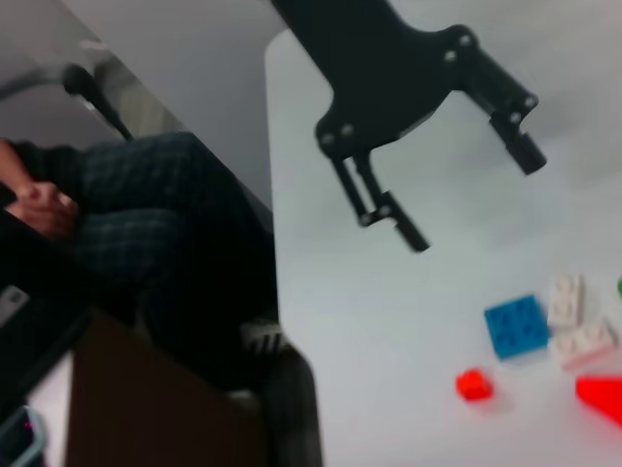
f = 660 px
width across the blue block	3 centimeters.
